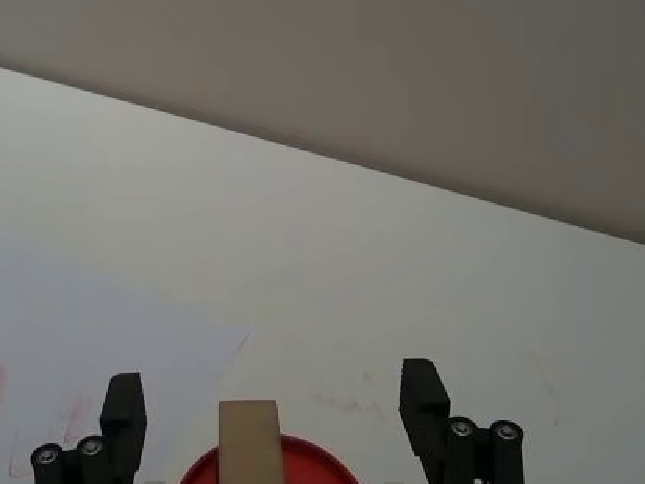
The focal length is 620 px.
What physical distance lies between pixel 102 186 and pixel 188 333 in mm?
113

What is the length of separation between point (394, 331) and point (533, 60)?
0.18m

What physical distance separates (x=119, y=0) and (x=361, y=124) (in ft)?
0.61

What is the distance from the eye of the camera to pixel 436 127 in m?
0.39

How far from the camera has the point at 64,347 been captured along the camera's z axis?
9.92 inches

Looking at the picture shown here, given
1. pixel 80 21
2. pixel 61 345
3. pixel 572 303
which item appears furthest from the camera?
pixel 80 21

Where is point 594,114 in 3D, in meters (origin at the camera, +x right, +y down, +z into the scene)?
(0.154, -0.073, 0.364)

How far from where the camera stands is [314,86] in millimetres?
400

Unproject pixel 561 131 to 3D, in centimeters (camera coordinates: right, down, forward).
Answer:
(14.0, -6.5, 37.4)

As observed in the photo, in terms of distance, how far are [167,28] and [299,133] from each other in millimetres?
115

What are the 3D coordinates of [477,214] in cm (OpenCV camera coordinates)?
(9.1, -1.6, 37.4)

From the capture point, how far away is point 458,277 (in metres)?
0.33

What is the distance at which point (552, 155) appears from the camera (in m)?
0.38

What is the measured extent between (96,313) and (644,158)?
0.31m

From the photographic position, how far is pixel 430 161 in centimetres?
40.6

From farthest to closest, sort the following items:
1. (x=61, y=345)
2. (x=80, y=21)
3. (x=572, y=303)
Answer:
(x=80, y=21) → (x=572, y=303) → (x=61, y=345)

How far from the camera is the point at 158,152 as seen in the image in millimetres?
362

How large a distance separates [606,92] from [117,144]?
28.3 cm

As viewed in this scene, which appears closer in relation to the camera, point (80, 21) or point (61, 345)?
point (61, 345)

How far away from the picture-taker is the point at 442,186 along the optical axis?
1.354 feet

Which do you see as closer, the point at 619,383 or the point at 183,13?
the point at 619,383

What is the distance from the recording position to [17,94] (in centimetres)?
38.3
